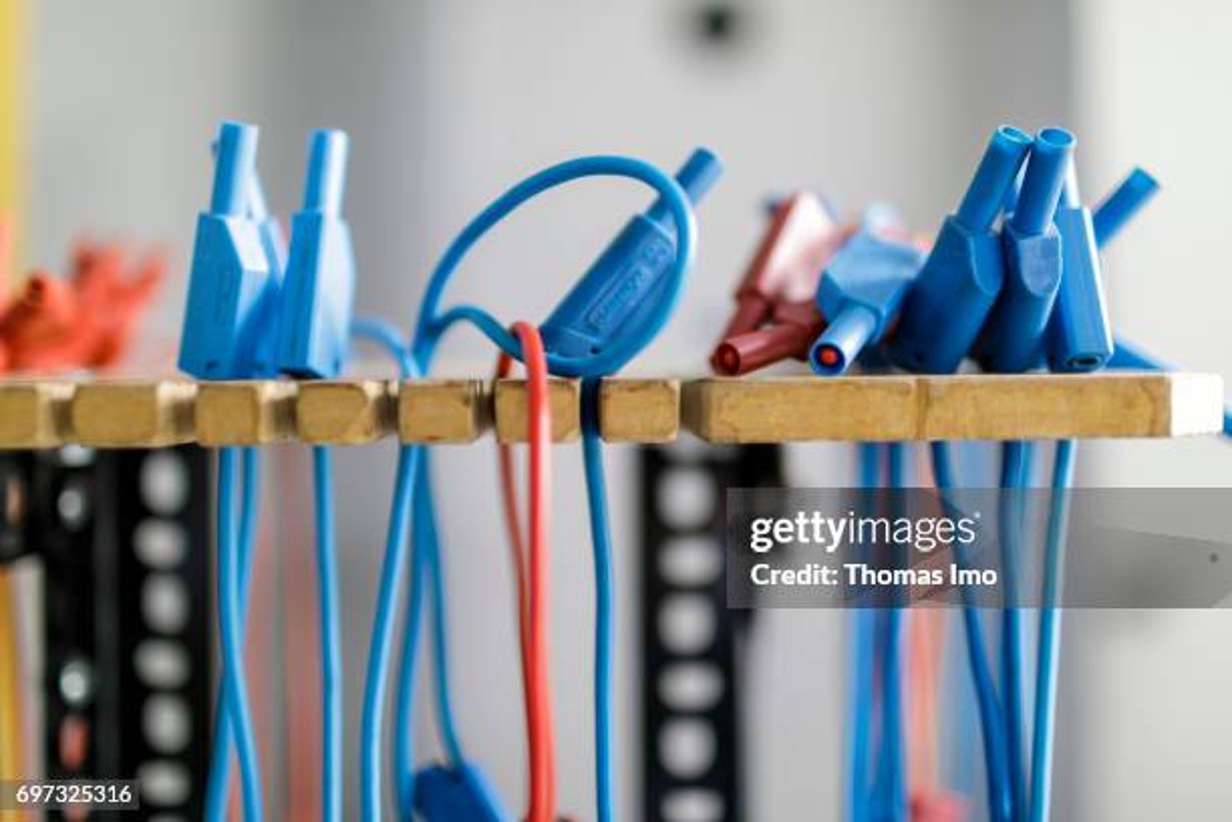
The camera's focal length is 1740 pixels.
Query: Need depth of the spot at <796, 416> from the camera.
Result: 342 mm
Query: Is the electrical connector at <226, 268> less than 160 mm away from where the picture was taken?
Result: nope
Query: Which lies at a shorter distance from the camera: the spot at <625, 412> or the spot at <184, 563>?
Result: the spot at <625, 412>
